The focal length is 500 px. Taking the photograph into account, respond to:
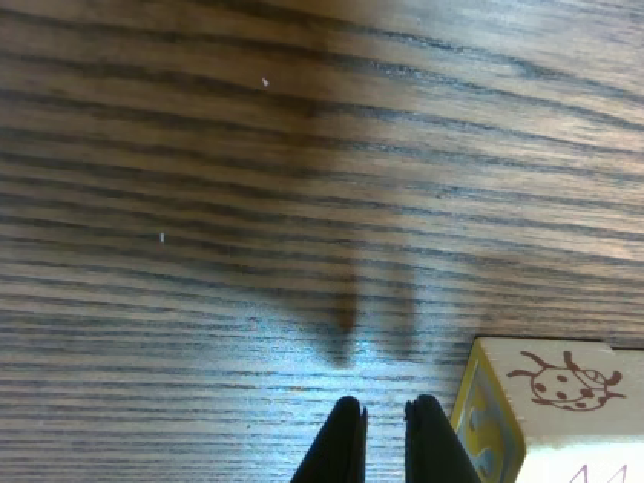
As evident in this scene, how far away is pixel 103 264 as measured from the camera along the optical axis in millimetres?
93

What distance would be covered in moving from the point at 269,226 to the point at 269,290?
14mm

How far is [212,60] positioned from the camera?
0.077m

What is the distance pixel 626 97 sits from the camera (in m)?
0.079

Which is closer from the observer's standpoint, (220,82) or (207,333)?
(220,82)

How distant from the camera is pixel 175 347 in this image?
10.2 cm

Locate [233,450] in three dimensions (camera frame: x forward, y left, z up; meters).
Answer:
(0.116, 0.020, -0.048)

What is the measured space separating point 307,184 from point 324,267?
1.7 centimetres

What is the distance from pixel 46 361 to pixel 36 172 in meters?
0.040

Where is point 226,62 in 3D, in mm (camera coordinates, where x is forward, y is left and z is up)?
(77, 14, 27)

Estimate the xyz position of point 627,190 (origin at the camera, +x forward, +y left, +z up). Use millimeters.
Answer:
(86, -57, 9)

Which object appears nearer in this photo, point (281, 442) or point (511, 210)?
point (511, 210)

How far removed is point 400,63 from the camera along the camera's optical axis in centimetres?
7.7

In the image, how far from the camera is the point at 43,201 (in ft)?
0.287

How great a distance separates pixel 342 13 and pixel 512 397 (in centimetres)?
6.9

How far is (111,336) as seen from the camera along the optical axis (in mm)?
100

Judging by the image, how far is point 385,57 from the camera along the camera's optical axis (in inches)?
3.00

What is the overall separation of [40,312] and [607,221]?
10.8 cm

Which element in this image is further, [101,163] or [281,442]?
[281,442]

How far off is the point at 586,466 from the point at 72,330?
0.095 m

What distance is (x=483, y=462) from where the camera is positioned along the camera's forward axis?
0.303ft
